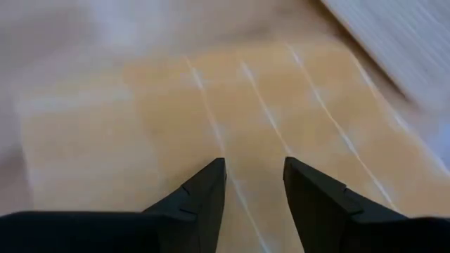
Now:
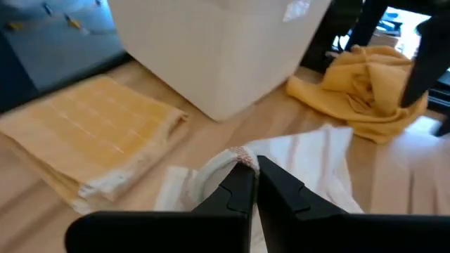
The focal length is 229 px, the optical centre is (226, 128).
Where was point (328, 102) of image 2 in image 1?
out of view
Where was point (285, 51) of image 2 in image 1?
out of view
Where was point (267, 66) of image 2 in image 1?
out of view
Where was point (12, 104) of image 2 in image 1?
out of view
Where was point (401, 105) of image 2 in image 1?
moved
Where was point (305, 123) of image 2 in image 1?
out of view
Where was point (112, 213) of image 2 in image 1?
on the gripper
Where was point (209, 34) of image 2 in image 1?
out of view
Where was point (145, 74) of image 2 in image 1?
out of view
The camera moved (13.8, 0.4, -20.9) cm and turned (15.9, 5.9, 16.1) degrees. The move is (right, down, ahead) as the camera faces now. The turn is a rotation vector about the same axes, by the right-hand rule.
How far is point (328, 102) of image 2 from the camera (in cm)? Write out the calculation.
In image 1: out of view, so can't triangulate
Depth by eye ≈ 45.8 cm
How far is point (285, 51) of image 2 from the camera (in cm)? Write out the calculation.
In image 1: out of view, so can't triangulate
Depth by eye ≈ 40.1 cm
